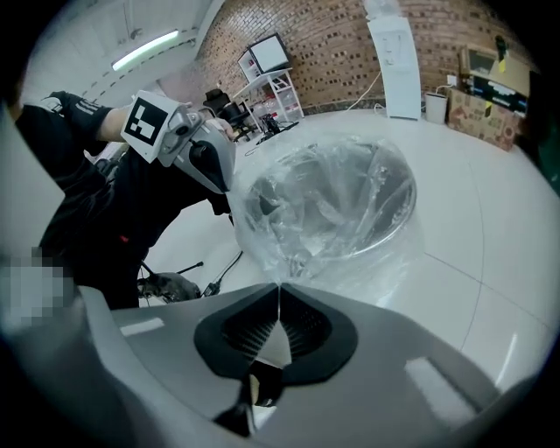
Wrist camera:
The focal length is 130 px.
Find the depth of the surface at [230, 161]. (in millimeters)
Around 190 millimeters.
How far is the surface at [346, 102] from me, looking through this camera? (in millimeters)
I'd say 1211 millimeters.
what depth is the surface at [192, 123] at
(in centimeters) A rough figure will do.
14 centimeters, roughly.
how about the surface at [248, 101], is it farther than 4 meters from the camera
no
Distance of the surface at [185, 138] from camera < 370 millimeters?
yes
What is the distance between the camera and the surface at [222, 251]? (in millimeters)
About 610 millimeters from the camera.
